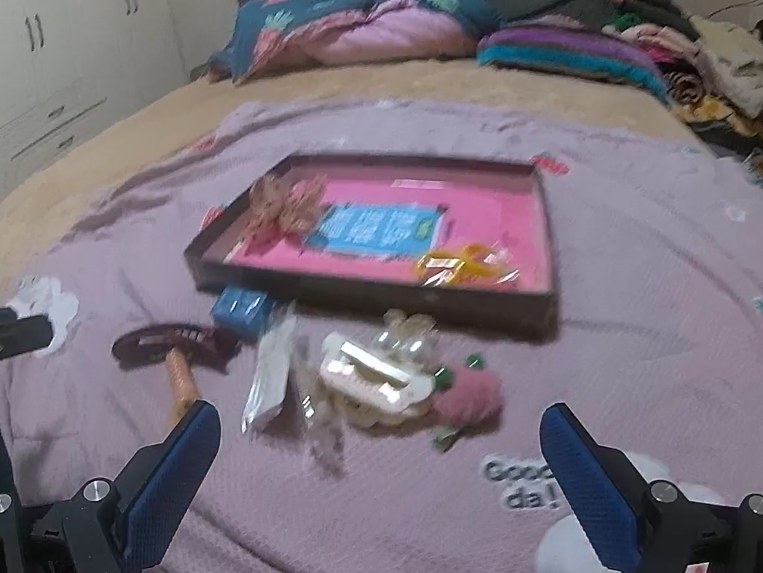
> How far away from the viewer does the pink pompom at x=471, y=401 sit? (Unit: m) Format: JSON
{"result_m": 0.212}
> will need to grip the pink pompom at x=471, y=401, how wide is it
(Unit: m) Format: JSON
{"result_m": 0.041}
